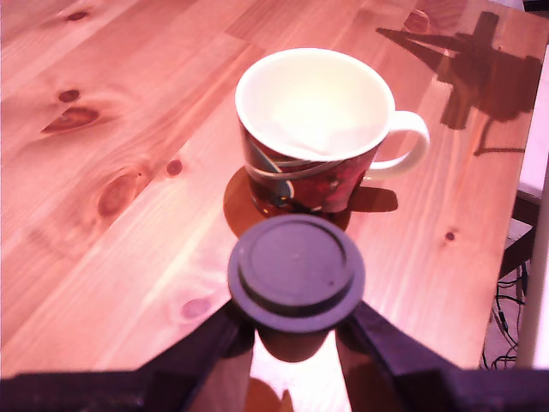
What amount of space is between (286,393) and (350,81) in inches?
6.77

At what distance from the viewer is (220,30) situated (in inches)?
14.13

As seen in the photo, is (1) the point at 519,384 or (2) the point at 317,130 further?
(2) the point at 317,130

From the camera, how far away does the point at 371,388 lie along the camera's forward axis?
8.9cm

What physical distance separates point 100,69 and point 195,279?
0.202m

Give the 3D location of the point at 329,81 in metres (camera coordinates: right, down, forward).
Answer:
(0.033, -0.073, 0.229)

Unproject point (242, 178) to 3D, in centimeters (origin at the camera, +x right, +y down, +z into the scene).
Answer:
(-2.1, -1.9, 26.8)

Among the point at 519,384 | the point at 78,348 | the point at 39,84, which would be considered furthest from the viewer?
the point at 39,84

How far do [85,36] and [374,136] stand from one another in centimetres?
27.9

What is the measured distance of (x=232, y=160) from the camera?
27.6 cm

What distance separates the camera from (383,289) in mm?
229

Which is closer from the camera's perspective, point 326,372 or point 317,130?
point 326,372

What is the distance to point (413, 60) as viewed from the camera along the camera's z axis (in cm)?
35.3

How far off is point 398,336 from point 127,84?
0.292m

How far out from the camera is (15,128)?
0.279 meters

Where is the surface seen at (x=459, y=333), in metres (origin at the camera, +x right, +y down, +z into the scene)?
(0.103, 0.071, 0.218)

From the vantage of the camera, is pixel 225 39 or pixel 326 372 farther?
pixel 225 39

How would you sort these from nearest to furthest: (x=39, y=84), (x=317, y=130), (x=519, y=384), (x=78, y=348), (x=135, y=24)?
(x=519, y=384)
(x=78, y=348)
(x=317, y=130)
(x=39, y=84)
(x=135, y=24)

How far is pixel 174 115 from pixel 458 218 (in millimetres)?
215

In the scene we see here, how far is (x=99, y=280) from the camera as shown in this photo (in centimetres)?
22.1

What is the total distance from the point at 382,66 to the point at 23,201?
0.974 ft

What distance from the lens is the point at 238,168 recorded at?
0.893 ft

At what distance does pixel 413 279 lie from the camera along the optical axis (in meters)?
0.234
